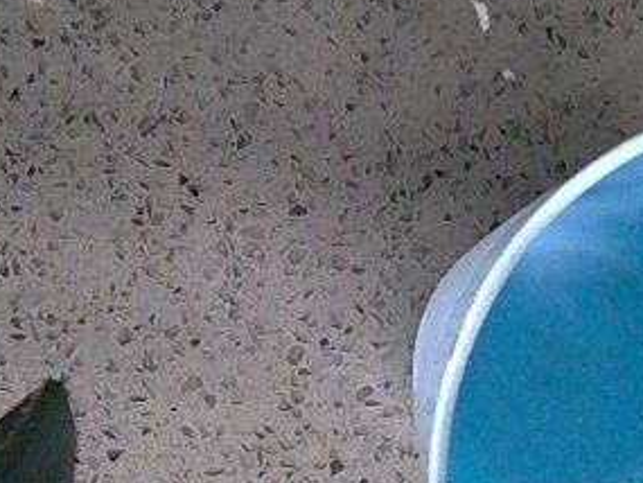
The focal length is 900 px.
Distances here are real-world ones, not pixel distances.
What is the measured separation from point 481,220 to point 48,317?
3.36 inches

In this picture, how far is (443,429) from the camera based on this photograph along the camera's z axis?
9.0cm

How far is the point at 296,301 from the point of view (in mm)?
174

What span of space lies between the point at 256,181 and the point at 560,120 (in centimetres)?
6.2

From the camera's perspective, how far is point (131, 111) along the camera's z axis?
17.4cm

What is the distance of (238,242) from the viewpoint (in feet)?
0.570

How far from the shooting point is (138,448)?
171 millimetres

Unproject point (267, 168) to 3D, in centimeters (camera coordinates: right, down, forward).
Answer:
(-1.0, -1.4, 17.5)

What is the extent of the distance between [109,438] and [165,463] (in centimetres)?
1.2

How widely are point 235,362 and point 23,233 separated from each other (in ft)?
0.155

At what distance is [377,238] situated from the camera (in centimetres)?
17.5

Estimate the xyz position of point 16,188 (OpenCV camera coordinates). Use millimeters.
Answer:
(-58, -10, 172)

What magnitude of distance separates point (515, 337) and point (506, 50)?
0.057m

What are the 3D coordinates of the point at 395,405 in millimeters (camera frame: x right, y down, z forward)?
(14, 31, 174)

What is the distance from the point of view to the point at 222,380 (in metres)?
0.173

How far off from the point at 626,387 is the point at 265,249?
7.4cm

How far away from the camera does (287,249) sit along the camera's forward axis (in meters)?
0.174

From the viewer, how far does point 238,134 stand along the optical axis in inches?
6.88
